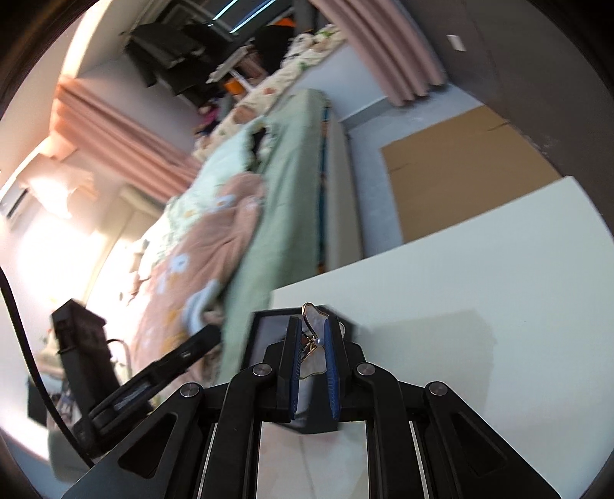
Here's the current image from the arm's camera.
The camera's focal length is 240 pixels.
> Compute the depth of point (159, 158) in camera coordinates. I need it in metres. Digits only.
1.494
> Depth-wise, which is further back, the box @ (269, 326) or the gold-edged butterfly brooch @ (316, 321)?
box
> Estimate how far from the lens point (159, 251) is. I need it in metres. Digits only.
1.081
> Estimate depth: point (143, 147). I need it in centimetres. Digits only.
137.2
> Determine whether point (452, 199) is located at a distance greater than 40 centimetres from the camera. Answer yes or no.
Yes.
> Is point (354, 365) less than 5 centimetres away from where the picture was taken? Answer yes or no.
No.
